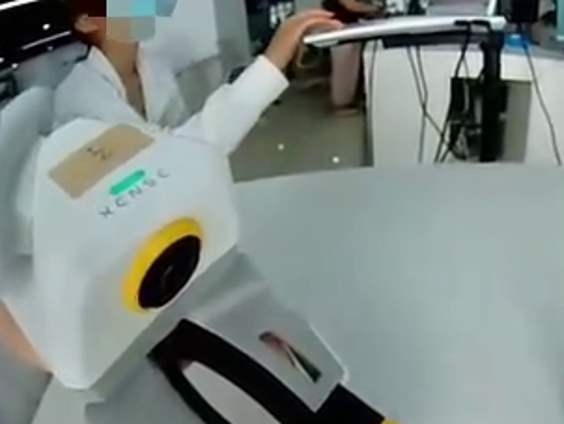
How much farther pixel (400, 81) is than pixel (335, 264) from the camera: 138 centimetres.
Seen from the camera, pixel (436, 21) lies at a depth of 44 centimetres.
Measured from the camera, pixel (350, 385) is 20 centimetres away.
The picture puts pixel (198, 406) at a depth of 12 centimetres.
The camera sees pixel (548, 310) at a depth of 21 centimetres.
